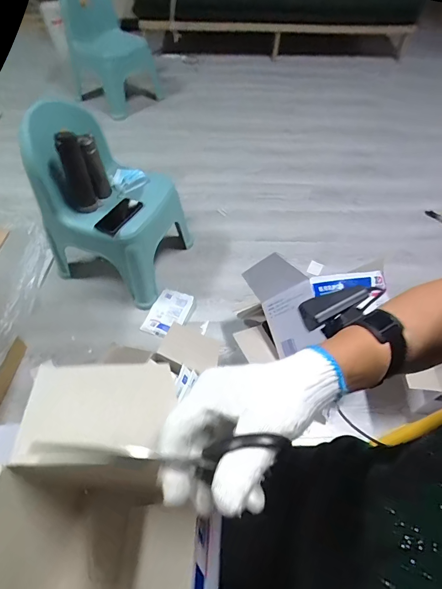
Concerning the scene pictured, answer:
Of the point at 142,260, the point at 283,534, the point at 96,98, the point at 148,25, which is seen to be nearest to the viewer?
the point at 283,534

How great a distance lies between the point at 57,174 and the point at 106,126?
125.4 centimetres

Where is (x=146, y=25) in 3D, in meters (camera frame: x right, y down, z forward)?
(-0.485, -1.758, 2.261)

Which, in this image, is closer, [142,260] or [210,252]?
[142,260]

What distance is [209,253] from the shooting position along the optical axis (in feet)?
4.789

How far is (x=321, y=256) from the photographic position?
5.119ft

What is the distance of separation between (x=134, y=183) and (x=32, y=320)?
601mm

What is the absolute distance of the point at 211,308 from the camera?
1.308 m

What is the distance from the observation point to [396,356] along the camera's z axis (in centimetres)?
32.0

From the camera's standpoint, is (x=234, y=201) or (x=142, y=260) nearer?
(x=142, y=260)

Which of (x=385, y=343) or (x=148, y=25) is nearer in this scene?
(x=385, y=343)

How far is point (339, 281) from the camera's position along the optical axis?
86.2cm

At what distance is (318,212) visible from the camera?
1.673 metres

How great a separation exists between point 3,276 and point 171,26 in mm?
2206

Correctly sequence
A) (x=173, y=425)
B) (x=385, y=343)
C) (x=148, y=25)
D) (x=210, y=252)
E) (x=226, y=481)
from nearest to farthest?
(x=226, y=481)
(x=173, y=425)
(x=385, y=343)
(x=210, y=252)
(x=148, y=25)

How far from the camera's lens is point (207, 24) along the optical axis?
2.354 meters

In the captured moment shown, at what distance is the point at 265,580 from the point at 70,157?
1.066 metres

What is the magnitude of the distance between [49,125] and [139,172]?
0.337 metres

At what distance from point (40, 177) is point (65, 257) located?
0.340 metres

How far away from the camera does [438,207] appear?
172.9 cm

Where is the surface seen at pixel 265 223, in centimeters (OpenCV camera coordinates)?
(21.3, -34.1, 167.2)

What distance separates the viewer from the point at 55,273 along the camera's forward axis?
1293 millimetres

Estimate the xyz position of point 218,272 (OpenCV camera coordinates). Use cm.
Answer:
(-0.9, -9.3, 145.7)
